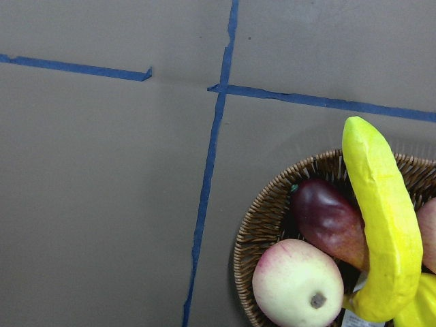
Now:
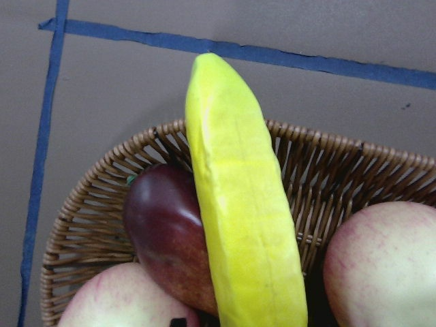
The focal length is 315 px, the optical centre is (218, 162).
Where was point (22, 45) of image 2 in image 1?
[195, 102]
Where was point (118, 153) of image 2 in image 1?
[291, 171]
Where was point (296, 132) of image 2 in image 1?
[399, 156]
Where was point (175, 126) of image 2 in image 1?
[327, 155]
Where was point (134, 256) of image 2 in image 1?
[278, 237]
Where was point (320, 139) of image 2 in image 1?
[413, 160]
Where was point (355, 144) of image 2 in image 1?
[432, 162]
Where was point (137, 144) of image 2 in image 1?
[303, 166]
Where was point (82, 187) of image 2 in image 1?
[266, 192]
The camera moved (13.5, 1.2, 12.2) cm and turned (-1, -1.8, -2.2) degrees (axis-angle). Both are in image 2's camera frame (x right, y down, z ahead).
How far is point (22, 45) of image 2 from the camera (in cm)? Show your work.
In image 1: (195, 102)
Lens distortion: small
Corrected for the turn = (195, 102) rotated by (1, 1.8, 2.2) degrees = (207, 96)
Disparity in x = 207 − 22 = 185 px
Pixels from centre = 207 − 218 = -11 px
Depth = (focal length × move right − pixels from centre × move ahead) / disparity = (315 × 13.5 − (-11) × 12.2) / 185 = (4252.5 − (-134.2)) / 185 = 4386.7 / 185 = 23.7 cm
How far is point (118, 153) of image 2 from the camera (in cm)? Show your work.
In image 1: (291, 171)
Lens distortion: small
Corrected for the turn = (291, 171) rotated by (1, 1.8, 2.2) degrees = (301, 169)
Disparity in x = 301 − 118 = 183 px
Pixels from centre = 301 − 218 = 83 px
Depth = (focal length × move right − pixels from centre × move ahead) / disparity = (315 × 13.5 − 83 × 12.2) / 183 = (4252.5 − 1012.6) / 183 = 3239.9 / 183 = 17.7 cm
